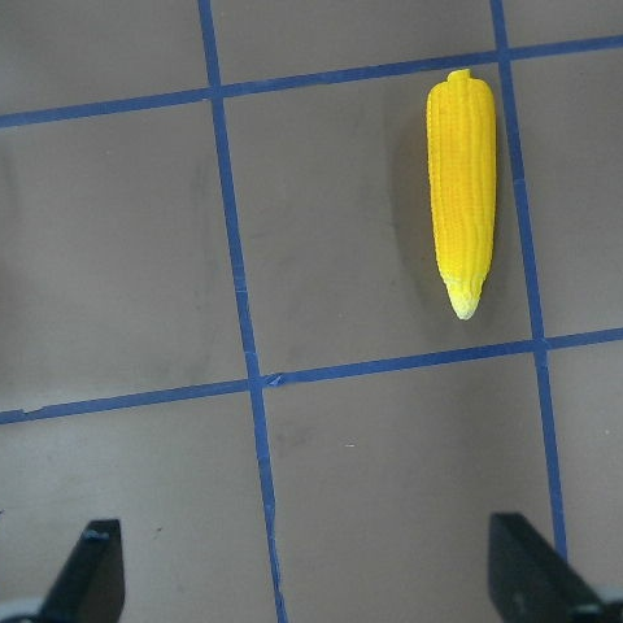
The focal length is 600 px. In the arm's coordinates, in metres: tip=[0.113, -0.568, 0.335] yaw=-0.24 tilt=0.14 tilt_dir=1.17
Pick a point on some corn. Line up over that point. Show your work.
Corn: pixel (460, 103)
Where the gripper would land: (267, 398)
Offset right in the picture ≈ 0.146 m
Offset up in the picture ≈ 0.219 m
Picture right, in the arm's axes = (cos(yaw), sin(yaw)) = (cos(-0.24), sin(-0.24)) = (0.971, -0.238)
Picture up, in the arm's axes = (-sin(yaw), cos(yaw)) = (0.238, 0.971)
Move = offset right * picture right + offset up * picture up = 0.146 * (0.971, -0.238) + 0.219 * (0.238, 0.971) = (0.194, 0.178) m
Target = tip + move = (0.113, -0.568) + (0.194, 0.178) = (0.307, -0.390) m
Length of the move = sqrt(0.194^2 + 0.178^2) = 0.263 m
Lined up before moving (within 0.02 m)? 0.263 >= 0.02, so no
